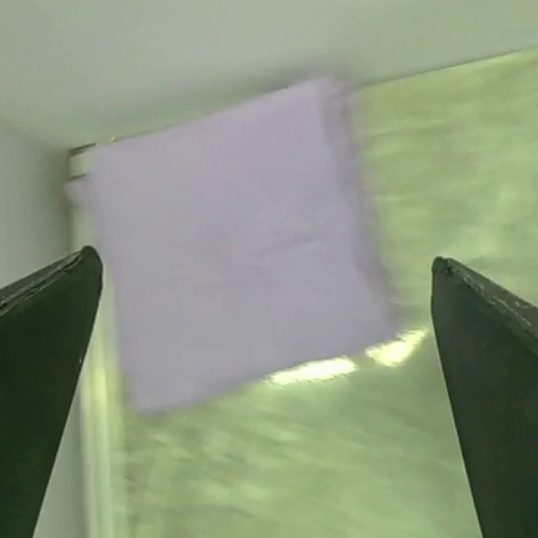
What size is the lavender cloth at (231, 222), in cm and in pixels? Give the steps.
Real size ≈ 22.1 cm
Edges: (203, 119), (273, 371)
Size in pixels = √((273 − 203)² + (371 − 119)²) = 262 px
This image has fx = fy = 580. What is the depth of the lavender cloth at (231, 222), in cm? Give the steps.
Depth = focal length × real size ÷ size in pixels = 580 × 22.1 ÷ 262 = 48.9 cm
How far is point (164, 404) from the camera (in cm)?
46.1
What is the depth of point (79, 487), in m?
0.46
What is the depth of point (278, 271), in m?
0.47
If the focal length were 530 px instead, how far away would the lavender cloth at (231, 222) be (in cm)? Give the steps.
Depth = focal length × real size ÷ size in pixels = 530 × 22.1 ÷ 262 = 44.7 cm
